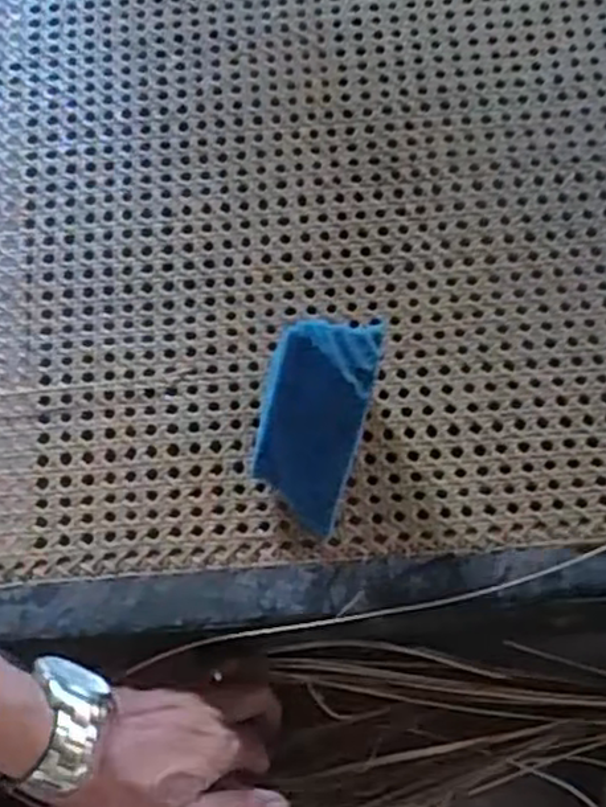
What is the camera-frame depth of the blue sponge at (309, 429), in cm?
48.0
